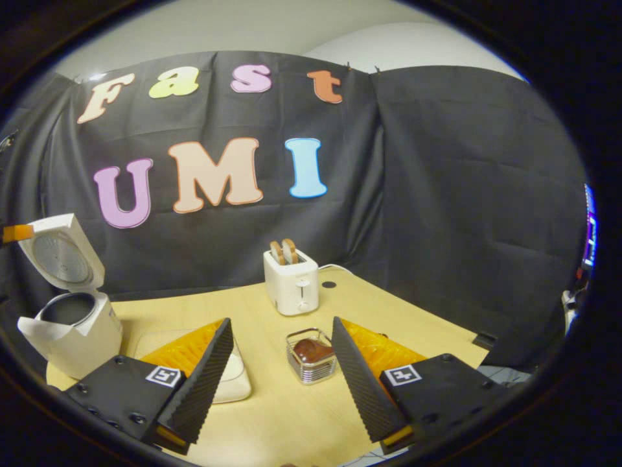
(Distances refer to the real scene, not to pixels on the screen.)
d(pixel (257, 83), pixel (277, 197)): 0.653 metres
measured depth of pixel (277, 197): 0.839 metres
pixel (262, 104) or pixel (352, 158) farther away: pixel (352, 158)
depth reading for pixel (421, 230): 0.923 metres
closer one (pixel (310, 264), pixel (257, 83)): pixel (310, 264)
depth of pixel (230, 304): 0.599 metres
